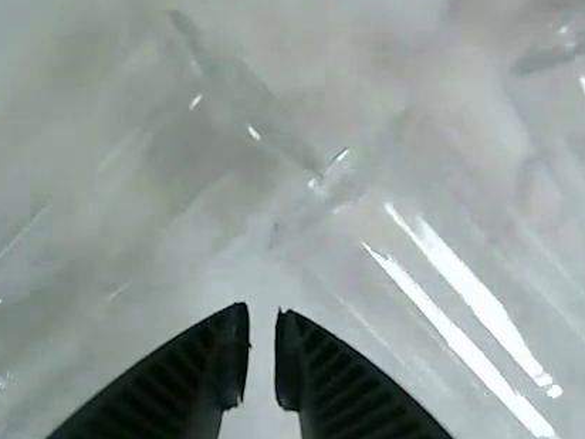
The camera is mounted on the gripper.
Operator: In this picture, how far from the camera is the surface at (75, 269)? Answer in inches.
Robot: Around 6.0 in
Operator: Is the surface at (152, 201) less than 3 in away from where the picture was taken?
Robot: No
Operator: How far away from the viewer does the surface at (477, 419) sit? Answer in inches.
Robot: Around 6.3 in
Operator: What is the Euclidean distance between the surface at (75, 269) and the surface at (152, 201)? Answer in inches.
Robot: Around 1.0 in
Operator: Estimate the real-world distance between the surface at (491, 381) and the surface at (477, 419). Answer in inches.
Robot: Around 0.4 in
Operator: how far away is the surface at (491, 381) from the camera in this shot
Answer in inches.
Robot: Around 6.2 in
